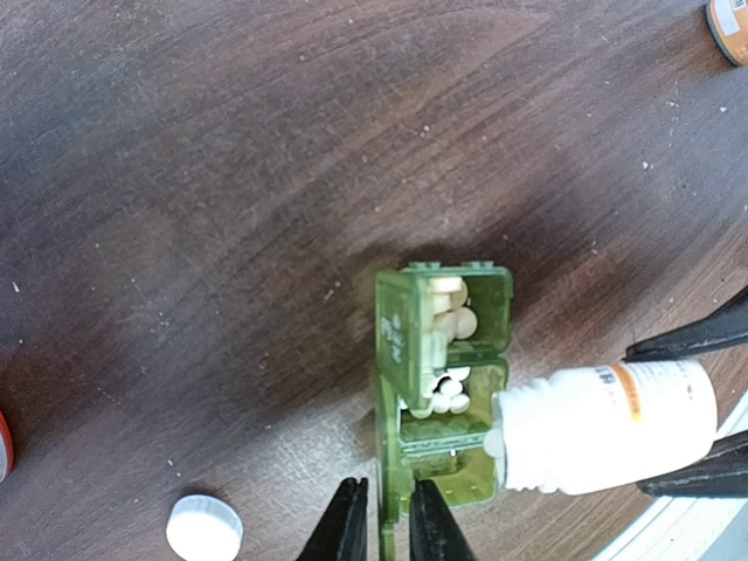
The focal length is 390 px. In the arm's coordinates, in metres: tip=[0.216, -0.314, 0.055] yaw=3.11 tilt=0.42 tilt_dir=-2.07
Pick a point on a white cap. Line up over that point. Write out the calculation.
White cap: at (203, 528)
Spot straight below the gripper: (383, 481)
Gap right in the image ≈ -0.063 m
Gap up in the image ≈ -0.037 m
Image right, in the arm's axes = (cos(yaw), sin(yaw)) = (cos(3.11), sin(3.11)) = (-1.000, 0.032)
Image up, in the arm's axes = (-sin(yaw), cos(yaw)) = (-0.032, -1.000)
Move = gap right · image right + gap up · image up = -0.063 · (-1.000, 0.032) + (-0.037) · (-0.032, -1.000) = (0.064, 0.035) m
Target = tip + move = (0.216, -0.314) + (0.064, 0.035) = (0.280, -0.279) m
Distance to move = √(0.064² + 0.035²) = 0.073 m
Already lined up (within 0.02 m)? 0.073 ≥ 0.02, so no
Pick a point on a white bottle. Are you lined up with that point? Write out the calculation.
White bottle: at (580, 431)
Spot straight below the gripper: (383, 481)
Gap right in the image ≈ 0.038 m
Gap up in the image ≈ 0.023 m
Image right, in the arm's axes = (cos(yaw), sin(yaw)) = (cos(3.11), sin(3.11)) = (-1.000, 0.032)
Image up, in the arm's axes = (-sin(yaw), cos(yaw)) = (-0.032, -1.000)
Move = gap right · image right + gap up · image up = 0.038 · (-1.000, 0.032) + 0.023 · (-0.032, -1.000) = (-0.039, -0.022) m
Target = tip + move = (0.216, -0.314) + (-0.039, -0.022) = (0.177, -0.336) m
Distance to move = √((-0.039)² + (-0.022)²) = 0.045 m
Lined up (within 0.02 m)? 0.045 ≥ 0.02, so no
